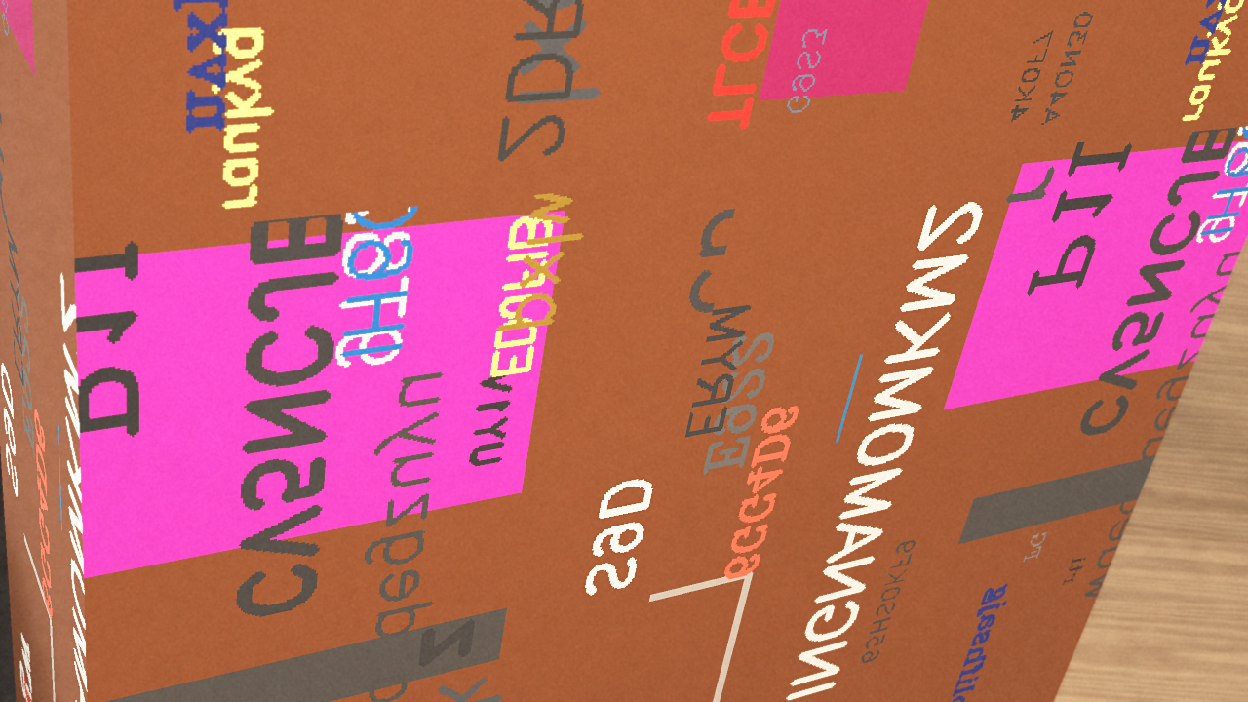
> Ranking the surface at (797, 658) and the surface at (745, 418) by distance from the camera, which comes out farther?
The surface at (797, 658) is the more distant one.
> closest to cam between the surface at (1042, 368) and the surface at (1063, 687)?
The surface at (1042, 368) sits closer.
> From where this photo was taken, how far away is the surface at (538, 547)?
Around 0.212 m.
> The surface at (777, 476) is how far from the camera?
Looks like 0.229 m.
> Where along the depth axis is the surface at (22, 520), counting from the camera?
I'd estimate 0.219 m.
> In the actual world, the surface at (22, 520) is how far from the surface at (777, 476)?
0.106 m
